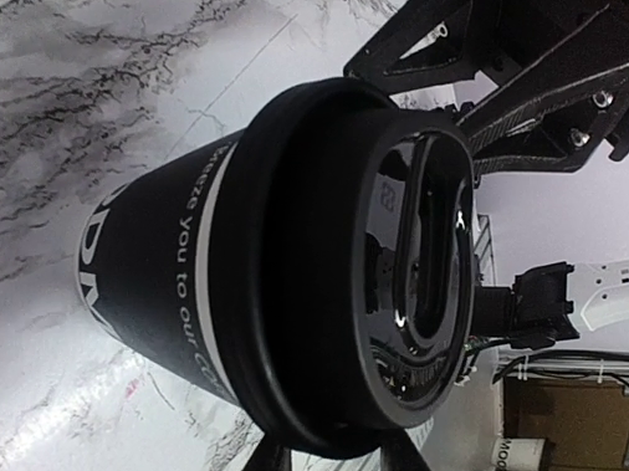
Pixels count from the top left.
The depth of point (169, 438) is 17 centimeters.
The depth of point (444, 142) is 9 centimeters.
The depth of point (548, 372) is 65 centimeters.
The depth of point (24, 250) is 12 centimeters.
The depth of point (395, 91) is 15 centimeters.
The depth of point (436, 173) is 10 centimeters.
